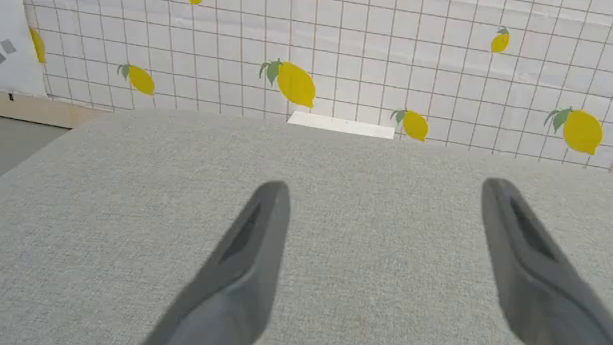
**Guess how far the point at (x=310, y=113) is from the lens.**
105.3 cm

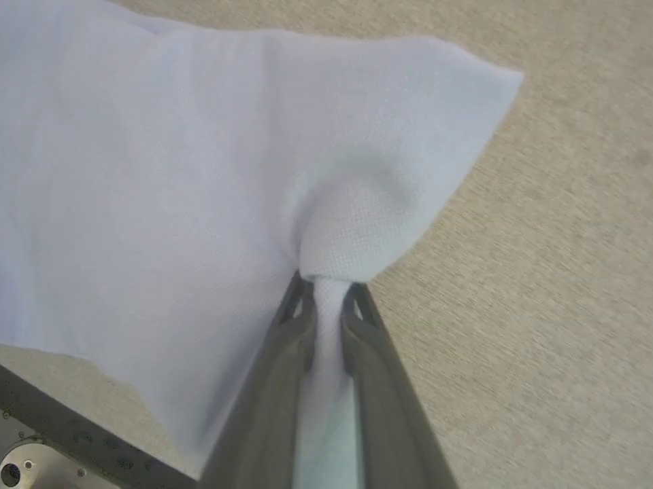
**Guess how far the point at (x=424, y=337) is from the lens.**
16.8 cm

